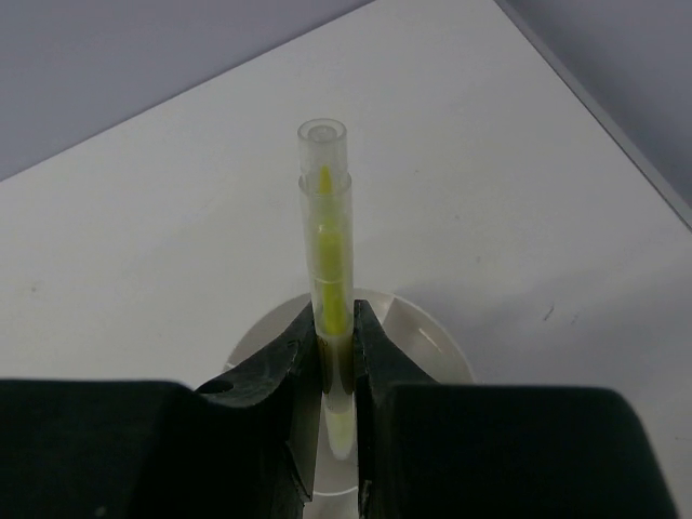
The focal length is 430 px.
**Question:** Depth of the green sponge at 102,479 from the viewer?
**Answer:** I can't tell, because I don't see any green sponge.

**Question:** Camera-to-round white tub at 433,351 range?
**Answer:** I'd estimate 235 mm.

**Question:** What distance separates the surface at 441,215 from the camera?
**Answer:** It's 350 mm away.

